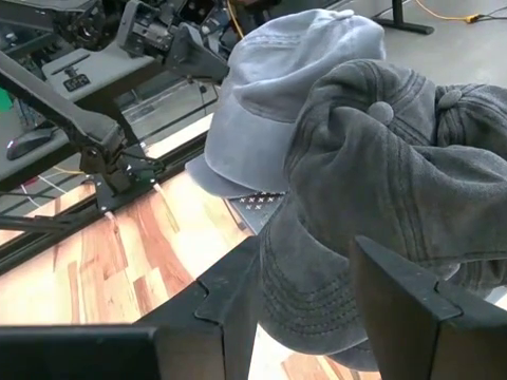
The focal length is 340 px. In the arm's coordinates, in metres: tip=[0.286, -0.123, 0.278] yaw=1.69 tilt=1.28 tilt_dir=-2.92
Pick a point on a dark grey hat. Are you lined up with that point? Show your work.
Dark grey hat: at (429, 158)
Where the gripper would land if lowered vertically: below the image
Error right in the image ≈ 0.060 m
Error up in the image ≈ 0.078 m
Image right, in the arm's axes = (cos(yaw), sin(yaw)) = (cos(1.69), sin(1.69)) = (-0.119, 0.993)
Image up, in the arm's axes = (-sin(yaw), cos(yaw)) = (-0.993, -0.119)
Move = error right × image right + error up × image up = 0.060 × (-0.119, 0.993) + 0.078 × (-0.993, -0.119) = (-0.085, 0.050) m
Target = tip + move = (0.286, -0.123) + (-0.085, 0.050) = (0.201, -0.073) m
Length of the move = √((-0.085)² + 0.050²) = 0.099 m
Lined up (within 0.02 m)? 0.099 ≥ 0.02, so no
